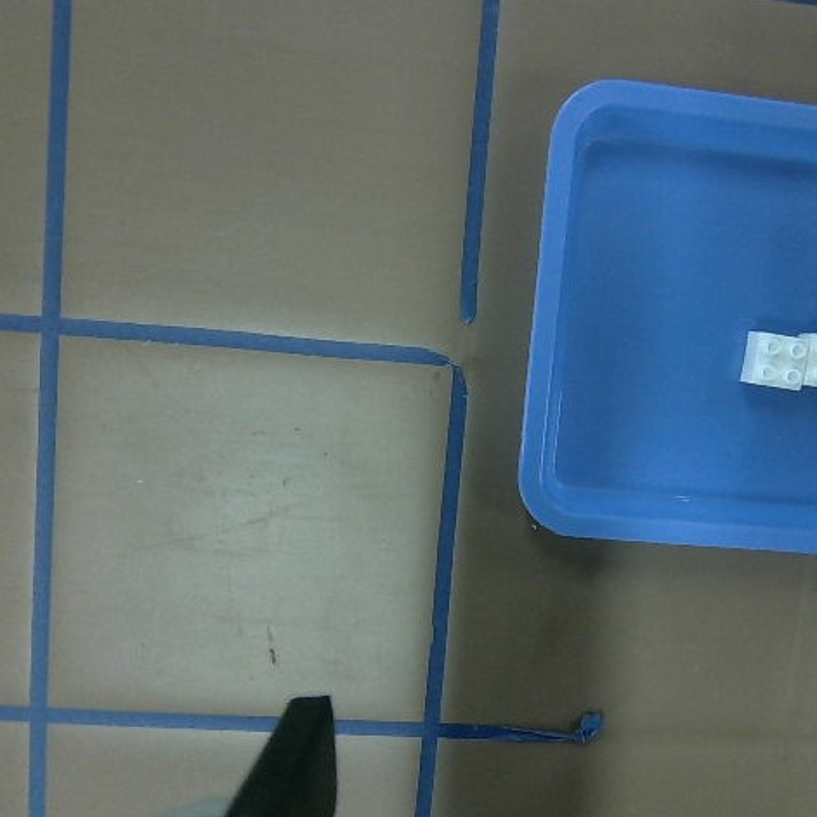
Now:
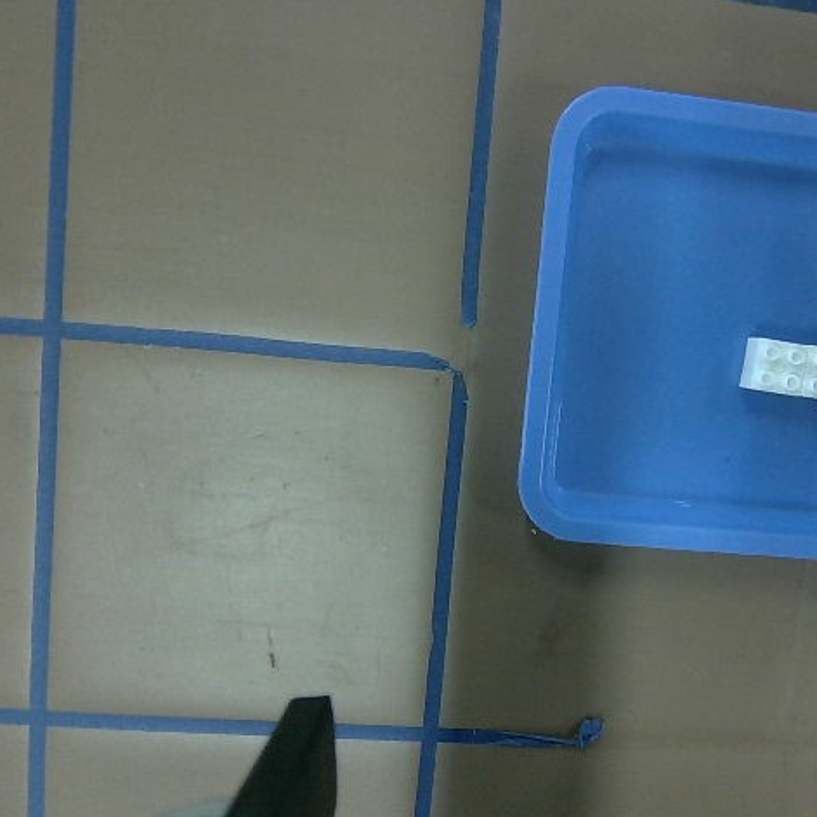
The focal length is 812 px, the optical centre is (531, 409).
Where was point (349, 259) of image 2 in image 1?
[348, 254]
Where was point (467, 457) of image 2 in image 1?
[467, 452]
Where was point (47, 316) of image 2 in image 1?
[45, 312]
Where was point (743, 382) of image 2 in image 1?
[744, 377]
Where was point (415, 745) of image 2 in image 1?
[416, 741]
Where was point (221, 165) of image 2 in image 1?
[219, 160]
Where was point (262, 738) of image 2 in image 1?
[263, 735]
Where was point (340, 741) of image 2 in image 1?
[341, 738]
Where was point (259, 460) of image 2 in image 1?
[258, 456]
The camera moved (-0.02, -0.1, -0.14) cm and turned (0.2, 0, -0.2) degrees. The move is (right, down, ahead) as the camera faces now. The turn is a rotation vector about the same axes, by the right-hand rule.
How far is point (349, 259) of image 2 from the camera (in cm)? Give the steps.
In image 1: (348, 254)
Lens distortion: small
Without the rotation = (348, 254) rotated by (-0.2, 0, 0.2) degrees = (349, 256)
Parallax in y = 256 − 259 = -3 px, too small to triangulate
Depth ≈ 46.5 cm
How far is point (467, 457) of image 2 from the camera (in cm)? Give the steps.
In image 1: (467, 452)
Lens distortion: small
Without the rotation = (467, 452) rotated by (-0.2, 0, 0.2) degrees = (467, 455)
Parallax in y = 455 − 457 = -2 px, too small to triangulate
Depth ≈ 48.2 cm
